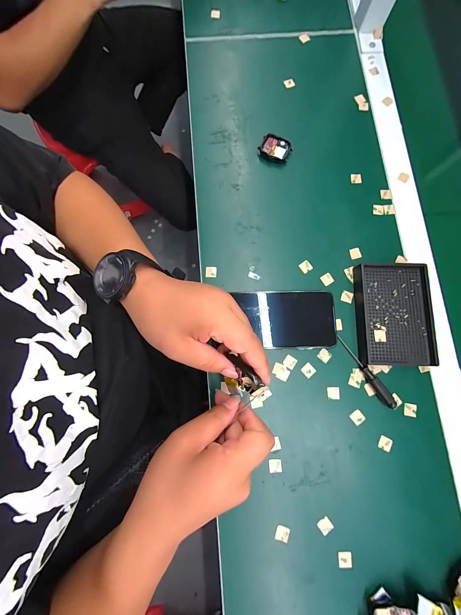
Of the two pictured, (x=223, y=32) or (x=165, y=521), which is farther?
(x=223, y=32)

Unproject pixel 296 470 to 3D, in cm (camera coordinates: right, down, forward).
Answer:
(8.3, 20.6, 31.4)

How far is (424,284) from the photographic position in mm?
343

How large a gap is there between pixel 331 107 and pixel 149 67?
2.409 feet

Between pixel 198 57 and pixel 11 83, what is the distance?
1.115 ft

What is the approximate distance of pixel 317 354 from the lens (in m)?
0.339

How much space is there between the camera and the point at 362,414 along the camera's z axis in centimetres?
32.5

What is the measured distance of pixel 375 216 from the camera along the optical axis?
378 millimetres

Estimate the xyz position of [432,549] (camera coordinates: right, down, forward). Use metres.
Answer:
(0.243, 0.291, 0.299)

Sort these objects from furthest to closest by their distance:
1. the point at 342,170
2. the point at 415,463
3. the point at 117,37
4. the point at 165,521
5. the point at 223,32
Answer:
the point at 117,37
the point at 223,32
the point at 342,170
the point at 415,463
the point at 165,521

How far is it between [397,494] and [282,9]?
0.790m

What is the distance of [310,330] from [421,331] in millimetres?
146

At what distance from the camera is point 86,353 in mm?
259

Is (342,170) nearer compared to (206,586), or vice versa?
(342,170)

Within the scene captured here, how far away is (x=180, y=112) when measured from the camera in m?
1.148

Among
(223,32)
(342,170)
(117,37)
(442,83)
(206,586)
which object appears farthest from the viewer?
(206,586)

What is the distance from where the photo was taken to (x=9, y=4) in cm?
44.5

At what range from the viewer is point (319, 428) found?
0.325 m

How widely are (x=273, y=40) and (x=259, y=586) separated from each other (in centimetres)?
81.4

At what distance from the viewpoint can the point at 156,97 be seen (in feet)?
2.861

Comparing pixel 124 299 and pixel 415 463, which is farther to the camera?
pixel 415 463

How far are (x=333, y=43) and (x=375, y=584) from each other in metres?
0.800

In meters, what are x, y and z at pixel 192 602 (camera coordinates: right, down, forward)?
(-0.140, 1.071, 0.904)
